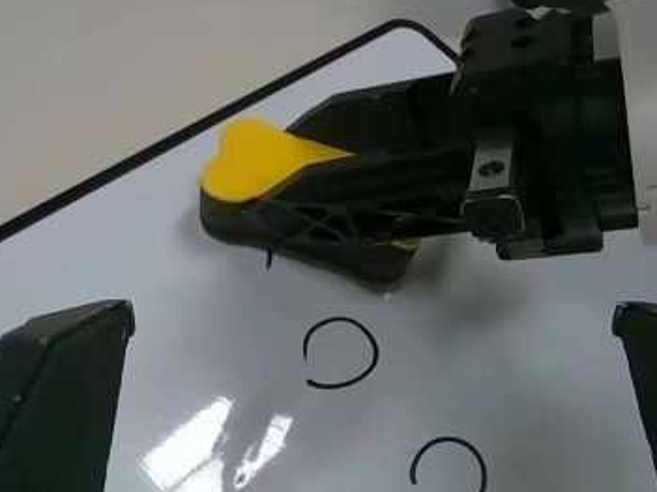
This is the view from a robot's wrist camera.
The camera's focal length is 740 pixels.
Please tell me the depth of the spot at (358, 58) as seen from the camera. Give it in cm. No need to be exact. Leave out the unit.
33
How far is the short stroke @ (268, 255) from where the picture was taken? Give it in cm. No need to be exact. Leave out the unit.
24
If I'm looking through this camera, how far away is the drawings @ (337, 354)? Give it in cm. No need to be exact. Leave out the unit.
23
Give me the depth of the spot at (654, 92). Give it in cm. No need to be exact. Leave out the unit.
16
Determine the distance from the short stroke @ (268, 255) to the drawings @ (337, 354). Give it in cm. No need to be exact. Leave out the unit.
4
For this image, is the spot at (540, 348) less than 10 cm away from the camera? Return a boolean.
false
